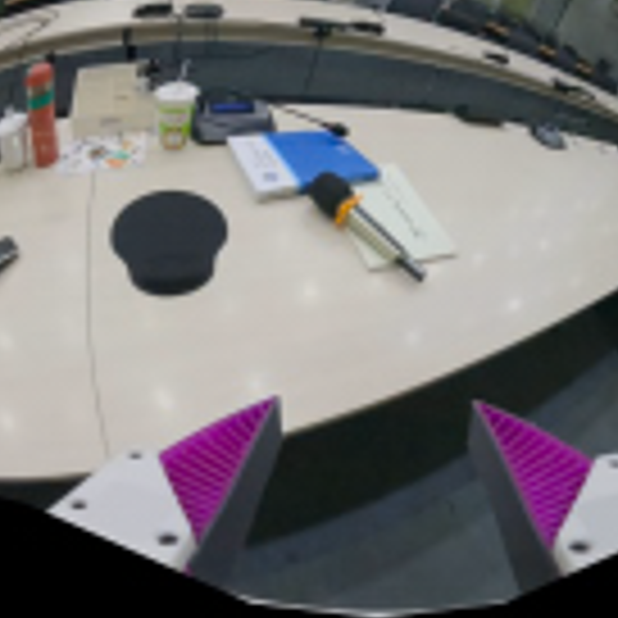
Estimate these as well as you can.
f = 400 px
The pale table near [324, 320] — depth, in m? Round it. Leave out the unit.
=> 0.61
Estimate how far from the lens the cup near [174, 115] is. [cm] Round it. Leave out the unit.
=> 71
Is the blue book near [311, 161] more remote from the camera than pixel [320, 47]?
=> nope
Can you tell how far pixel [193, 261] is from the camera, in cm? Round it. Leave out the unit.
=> 61
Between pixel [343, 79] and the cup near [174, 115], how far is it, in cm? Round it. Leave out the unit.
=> 204
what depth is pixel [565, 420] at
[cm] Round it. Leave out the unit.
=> 148
